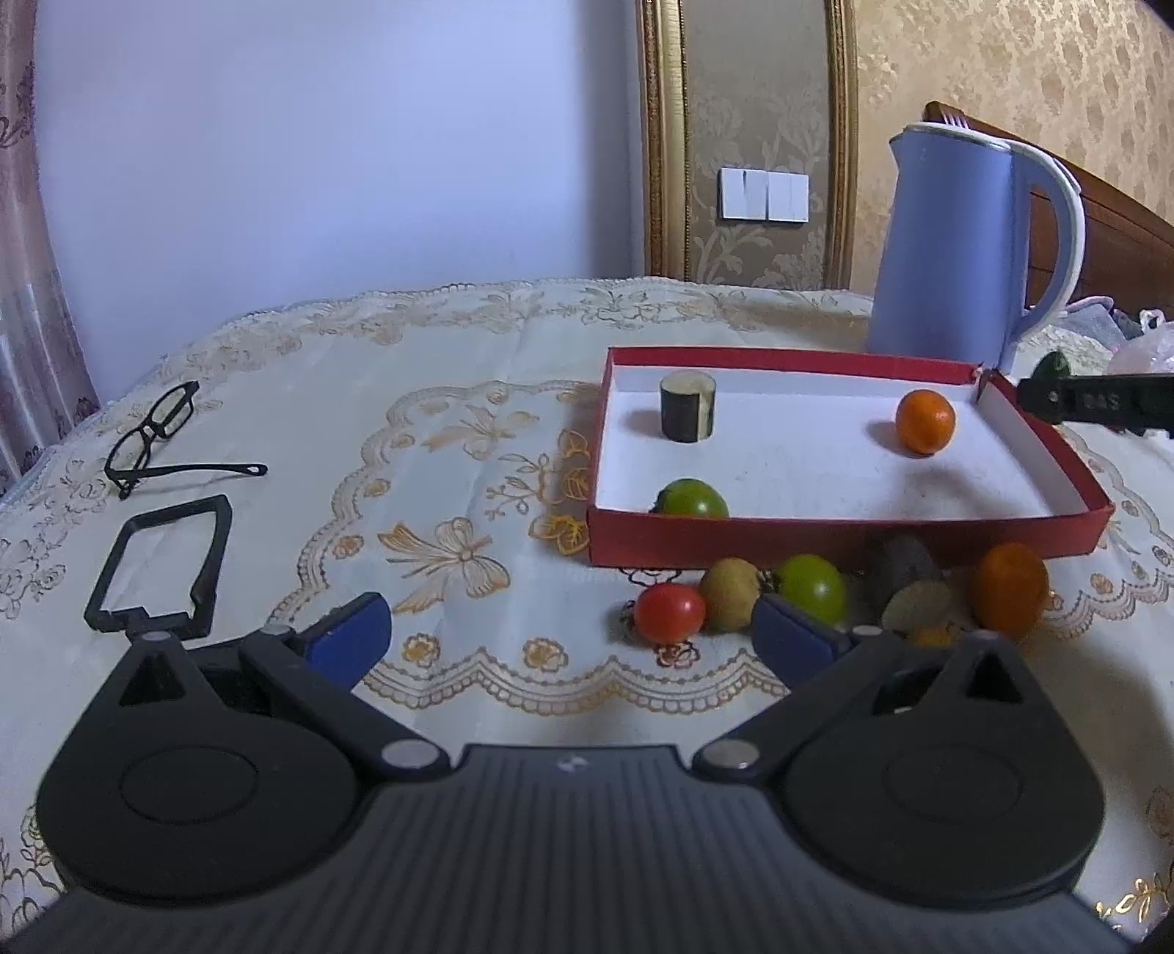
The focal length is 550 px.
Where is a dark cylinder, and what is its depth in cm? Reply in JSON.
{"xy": [688, 406], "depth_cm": 32.1}
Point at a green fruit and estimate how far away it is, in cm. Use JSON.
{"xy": [694, 499], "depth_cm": 24.3}
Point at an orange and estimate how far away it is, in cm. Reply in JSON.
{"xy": [925, 422], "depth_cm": 29.7}
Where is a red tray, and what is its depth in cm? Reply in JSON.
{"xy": [844, 532], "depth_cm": 21.9}
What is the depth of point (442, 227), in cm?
88.7
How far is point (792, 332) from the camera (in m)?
0.502
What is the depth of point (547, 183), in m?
0.870
